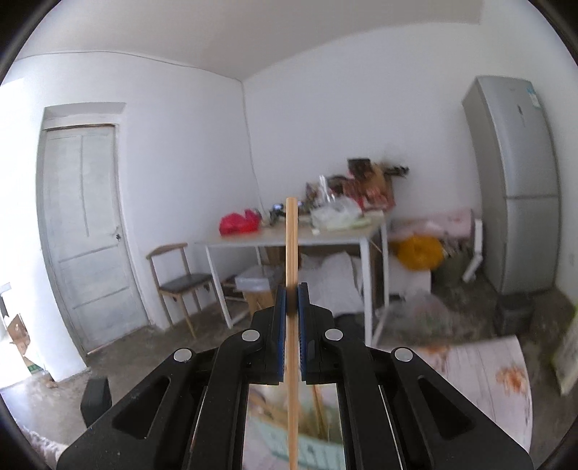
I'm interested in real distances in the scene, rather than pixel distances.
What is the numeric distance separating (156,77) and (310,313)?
2527mm

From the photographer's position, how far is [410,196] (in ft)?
5.85

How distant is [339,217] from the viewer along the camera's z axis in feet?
3.26

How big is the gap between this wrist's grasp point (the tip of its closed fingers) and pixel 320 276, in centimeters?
144.3

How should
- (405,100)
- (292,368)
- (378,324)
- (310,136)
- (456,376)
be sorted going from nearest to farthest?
(292,368), (456,376), (378,324), (405,100), (310,136)

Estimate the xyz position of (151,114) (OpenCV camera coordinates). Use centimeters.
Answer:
(-132.2, -113.4, 149.4)

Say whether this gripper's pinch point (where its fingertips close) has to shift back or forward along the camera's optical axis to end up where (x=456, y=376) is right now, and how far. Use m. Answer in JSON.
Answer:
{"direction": "forward", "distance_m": 0.183}

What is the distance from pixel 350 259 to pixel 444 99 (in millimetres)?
1709

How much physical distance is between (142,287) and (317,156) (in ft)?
6.74

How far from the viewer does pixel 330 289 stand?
153.6 centimetres

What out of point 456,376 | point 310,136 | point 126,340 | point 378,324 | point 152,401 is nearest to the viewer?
point 152,401

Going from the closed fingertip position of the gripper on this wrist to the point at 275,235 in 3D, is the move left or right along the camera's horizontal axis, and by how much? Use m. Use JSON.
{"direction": "left", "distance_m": 0.111}

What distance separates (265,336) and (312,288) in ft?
4.94

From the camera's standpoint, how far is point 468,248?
4.689 ft

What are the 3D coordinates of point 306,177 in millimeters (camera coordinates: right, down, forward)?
(119, -631, 2265)

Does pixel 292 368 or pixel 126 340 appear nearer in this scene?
pixel 292 368

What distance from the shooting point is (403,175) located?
1686 millimetres

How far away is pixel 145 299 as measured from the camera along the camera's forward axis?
4.962ft

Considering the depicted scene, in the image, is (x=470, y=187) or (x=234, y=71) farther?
(x=234, y=71)

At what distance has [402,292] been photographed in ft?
4.99

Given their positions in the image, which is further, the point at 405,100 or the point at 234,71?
the point at 234,71

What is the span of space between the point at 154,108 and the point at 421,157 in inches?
98.10

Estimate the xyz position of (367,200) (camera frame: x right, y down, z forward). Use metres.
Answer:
(0.546, -0.285, 1.610)

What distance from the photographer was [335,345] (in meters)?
0.07

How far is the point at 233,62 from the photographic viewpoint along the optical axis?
195.5 cm

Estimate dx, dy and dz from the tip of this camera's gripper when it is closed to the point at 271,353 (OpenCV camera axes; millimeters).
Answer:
(-10, 5, -57)

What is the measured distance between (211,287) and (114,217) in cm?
109.4
